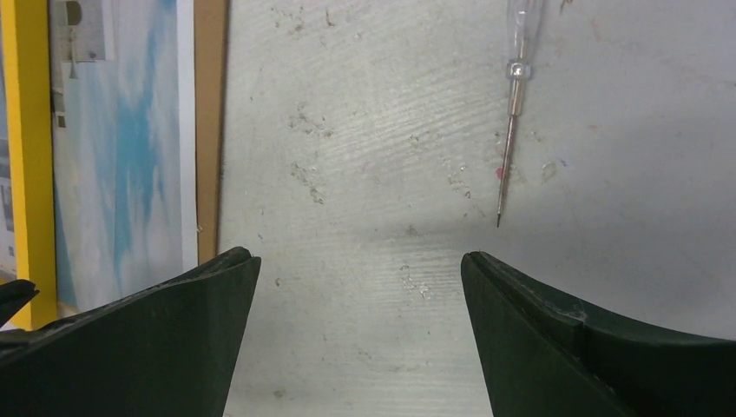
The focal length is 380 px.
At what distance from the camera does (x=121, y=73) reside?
0.853ft

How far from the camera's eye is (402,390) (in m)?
0.215

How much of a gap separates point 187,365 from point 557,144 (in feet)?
0.522

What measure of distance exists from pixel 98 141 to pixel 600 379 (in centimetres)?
33.7

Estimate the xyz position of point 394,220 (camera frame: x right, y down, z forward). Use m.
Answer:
(0.015, 0.006, 0.200)

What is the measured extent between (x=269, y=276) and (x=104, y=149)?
0.167 meters

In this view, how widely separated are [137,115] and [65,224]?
14.0 cm

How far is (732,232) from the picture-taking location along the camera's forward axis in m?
0.142

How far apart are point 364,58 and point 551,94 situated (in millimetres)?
90

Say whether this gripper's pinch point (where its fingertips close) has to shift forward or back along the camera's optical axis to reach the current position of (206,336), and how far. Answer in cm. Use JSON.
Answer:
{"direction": "back", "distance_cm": 4.7}

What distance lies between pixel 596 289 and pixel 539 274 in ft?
0.078

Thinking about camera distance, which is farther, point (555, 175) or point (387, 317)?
point (387, 317)

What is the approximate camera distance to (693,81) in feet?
0.458

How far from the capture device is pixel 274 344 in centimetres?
24.9

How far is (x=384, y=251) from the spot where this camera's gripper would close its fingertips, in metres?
0.058

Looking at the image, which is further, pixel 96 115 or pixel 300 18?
pixel 96 115

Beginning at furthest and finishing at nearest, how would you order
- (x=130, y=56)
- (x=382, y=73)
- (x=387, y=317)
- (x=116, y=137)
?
1. (x=116, y=137)
2. (x=130, y=56)
3. (x=387, y=317)
4. (x=382, y=73)

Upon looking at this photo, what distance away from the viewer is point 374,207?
8.00 inches

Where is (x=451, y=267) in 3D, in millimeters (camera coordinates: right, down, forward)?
(44, 30, 191)

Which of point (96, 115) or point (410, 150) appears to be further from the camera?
point (96, 115)

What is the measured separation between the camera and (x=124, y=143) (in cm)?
27.2

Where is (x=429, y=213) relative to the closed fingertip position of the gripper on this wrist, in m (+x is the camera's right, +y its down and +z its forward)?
(0.035, -0.016, 0.042)

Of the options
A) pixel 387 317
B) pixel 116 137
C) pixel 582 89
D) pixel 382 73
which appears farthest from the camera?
pixel 116 137

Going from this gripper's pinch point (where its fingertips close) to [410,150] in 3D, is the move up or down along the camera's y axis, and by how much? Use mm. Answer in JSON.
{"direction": "up", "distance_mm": 47}

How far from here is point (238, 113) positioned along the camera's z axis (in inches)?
9.06

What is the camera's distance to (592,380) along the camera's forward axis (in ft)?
0.213

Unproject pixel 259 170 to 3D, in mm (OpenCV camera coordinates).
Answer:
(-65, -23, 231)
